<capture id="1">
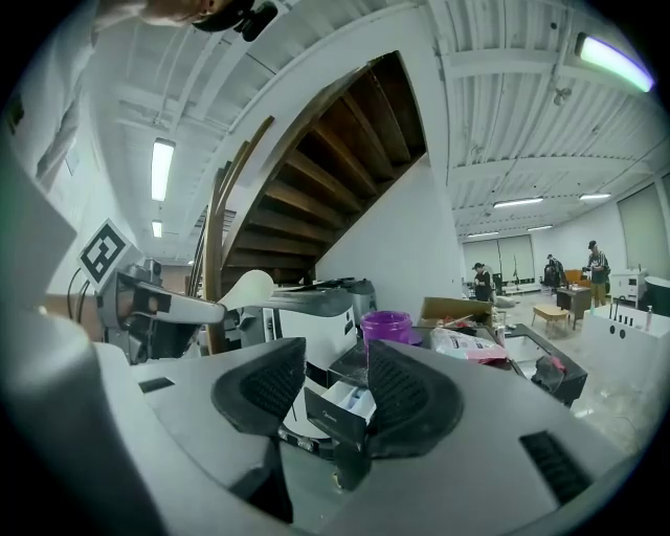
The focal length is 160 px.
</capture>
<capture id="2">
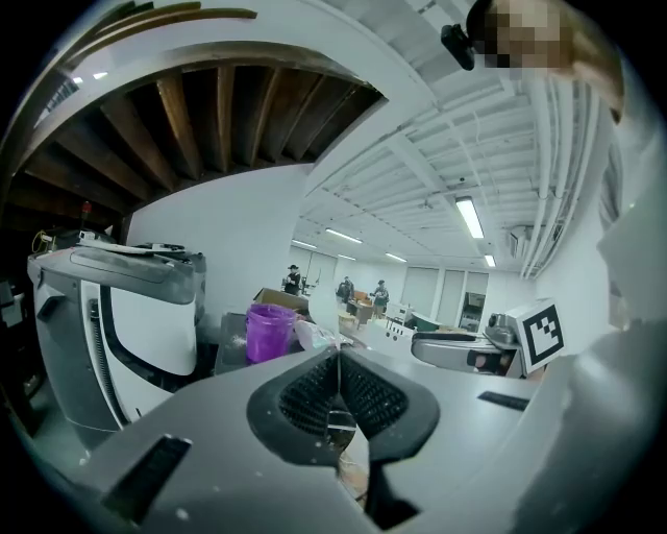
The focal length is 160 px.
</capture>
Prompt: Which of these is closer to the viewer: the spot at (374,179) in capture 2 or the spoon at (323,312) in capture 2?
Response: The spoon at (323,312) in capture 2.

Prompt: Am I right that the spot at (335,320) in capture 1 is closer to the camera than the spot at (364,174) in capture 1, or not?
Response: yes

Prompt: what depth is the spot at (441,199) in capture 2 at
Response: Somewhere near 170 centimeters.

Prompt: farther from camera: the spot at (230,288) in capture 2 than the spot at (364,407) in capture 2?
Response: yes

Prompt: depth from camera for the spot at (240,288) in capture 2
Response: Estimated at 165 centimeters.

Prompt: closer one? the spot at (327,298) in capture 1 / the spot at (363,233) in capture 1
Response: The spot at (327,298) in capture 1 is closer to the camera.

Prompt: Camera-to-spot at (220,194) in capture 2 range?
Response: Looks like 134 centimeters.

